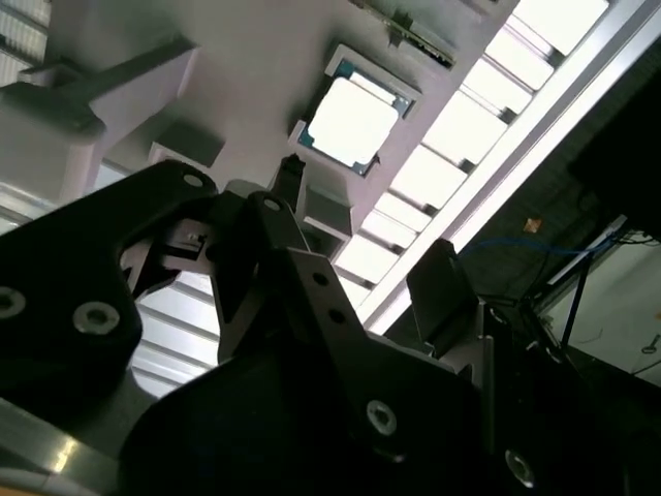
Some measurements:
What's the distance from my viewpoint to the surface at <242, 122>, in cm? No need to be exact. 25 centimetres
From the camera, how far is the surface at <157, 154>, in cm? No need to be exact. 22 centimetres
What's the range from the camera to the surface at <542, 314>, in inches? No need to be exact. 51 inches
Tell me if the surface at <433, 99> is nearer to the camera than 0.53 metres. Yes
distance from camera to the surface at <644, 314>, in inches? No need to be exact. 51 inches
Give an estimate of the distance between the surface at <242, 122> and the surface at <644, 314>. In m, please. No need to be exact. 1.51 metres
